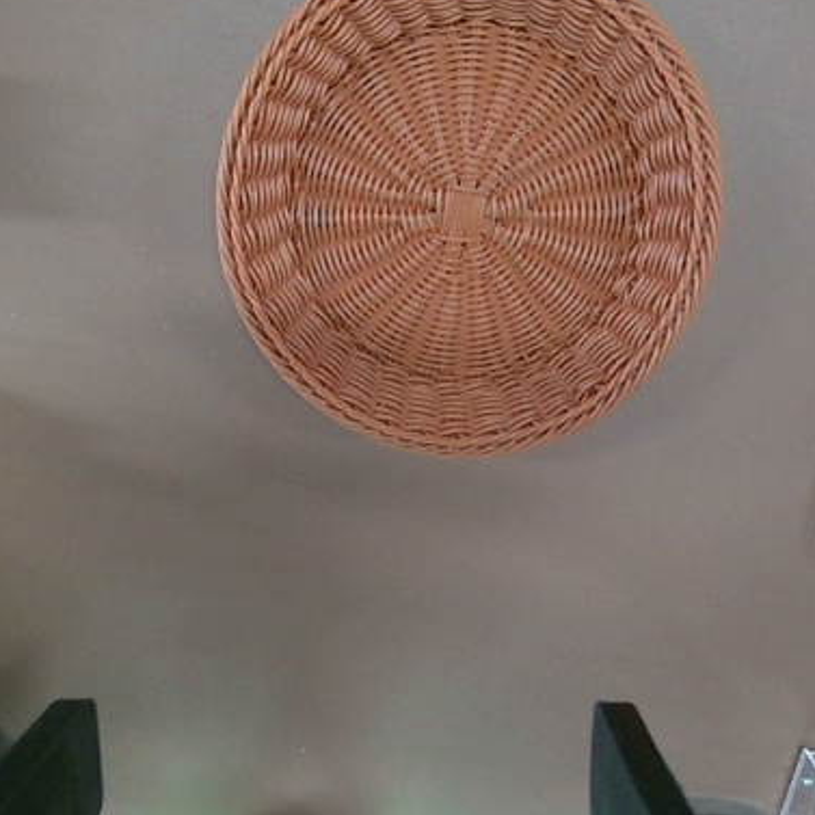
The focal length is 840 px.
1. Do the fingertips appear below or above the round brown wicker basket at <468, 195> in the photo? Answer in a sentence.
The fingertips appear below the round brown wicker basket at <468, 195> in the photo.
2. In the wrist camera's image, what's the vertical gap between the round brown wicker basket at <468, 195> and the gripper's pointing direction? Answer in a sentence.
In the wrist view, the vertical jog that puts the tool tip in line with the round brown wicker basket at <468, 195> is 14.6 centimetres up.
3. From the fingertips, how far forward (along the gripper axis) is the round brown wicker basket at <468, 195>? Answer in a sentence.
Along where the gripper points, the separation between its tips and the round brown wicker basket at <468, 195> is 38.9 centimetres.
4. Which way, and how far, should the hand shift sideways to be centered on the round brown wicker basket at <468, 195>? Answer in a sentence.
Taken left-right from the claw, the round brown wicker basket at <468, 195> is located 4.8 centimetres to the right.
